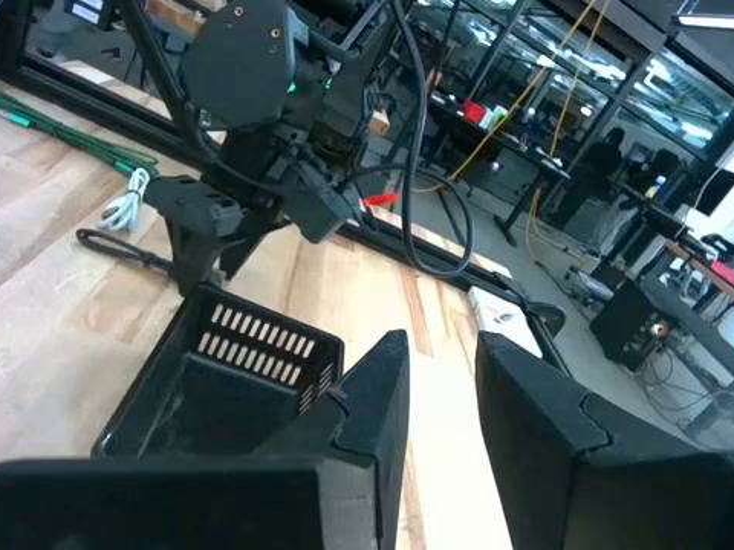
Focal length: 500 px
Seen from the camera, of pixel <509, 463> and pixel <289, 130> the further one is pixel <289, 130>.
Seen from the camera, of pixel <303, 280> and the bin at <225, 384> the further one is pixel <303, 280>.
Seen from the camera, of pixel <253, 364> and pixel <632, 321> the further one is pixel <632, 321>.
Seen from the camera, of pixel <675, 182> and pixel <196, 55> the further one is pixel <675, 182>.
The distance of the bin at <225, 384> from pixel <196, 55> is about 21.0 centimetres.
